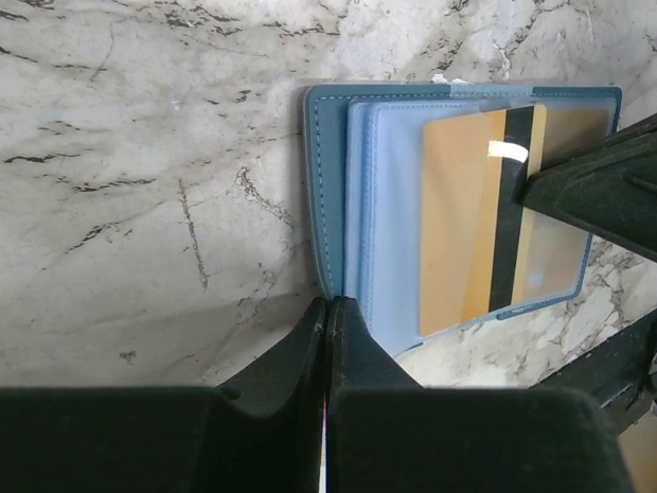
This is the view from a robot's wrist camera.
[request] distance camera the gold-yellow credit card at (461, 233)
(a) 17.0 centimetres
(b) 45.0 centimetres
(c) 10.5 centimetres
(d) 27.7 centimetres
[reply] (a)
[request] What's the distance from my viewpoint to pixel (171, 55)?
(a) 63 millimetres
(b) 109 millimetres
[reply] (b)
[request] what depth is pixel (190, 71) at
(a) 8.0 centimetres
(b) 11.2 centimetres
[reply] (b)
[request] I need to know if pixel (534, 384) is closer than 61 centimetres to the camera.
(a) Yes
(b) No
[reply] (a)
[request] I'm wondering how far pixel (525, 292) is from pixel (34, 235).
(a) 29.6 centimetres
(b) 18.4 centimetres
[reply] (b)
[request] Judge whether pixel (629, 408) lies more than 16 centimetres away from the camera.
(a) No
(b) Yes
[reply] (b)
